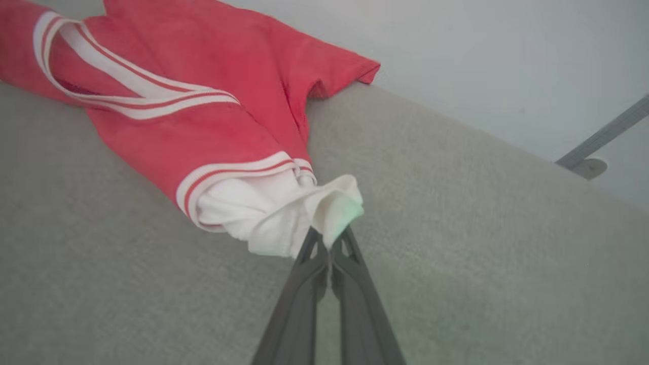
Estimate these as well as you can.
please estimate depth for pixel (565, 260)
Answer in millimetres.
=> 204 mm.
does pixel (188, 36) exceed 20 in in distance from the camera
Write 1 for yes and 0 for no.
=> 0
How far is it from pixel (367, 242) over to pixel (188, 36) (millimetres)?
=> 237 mm.
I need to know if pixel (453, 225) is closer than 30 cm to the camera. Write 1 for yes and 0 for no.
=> 1
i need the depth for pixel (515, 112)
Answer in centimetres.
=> 37.0 cm.
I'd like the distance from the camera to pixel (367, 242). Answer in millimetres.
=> 185 mm.
